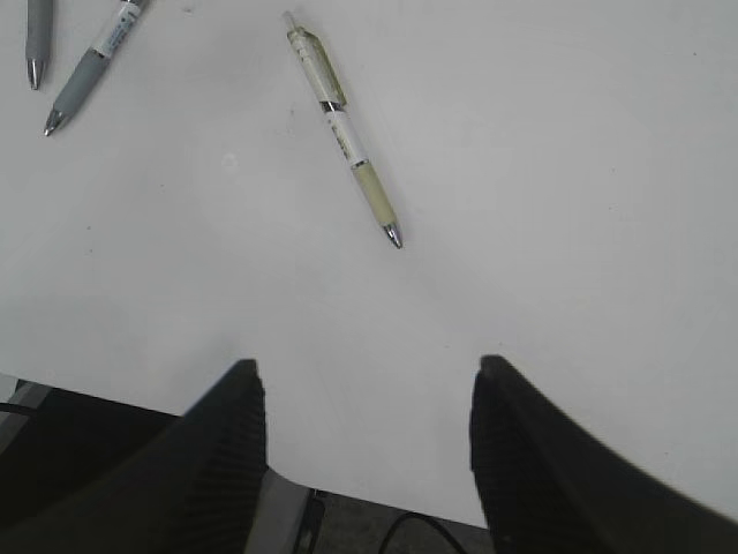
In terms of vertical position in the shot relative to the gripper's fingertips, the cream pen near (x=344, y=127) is further up.
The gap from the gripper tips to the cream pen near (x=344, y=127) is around 0.229 meters.
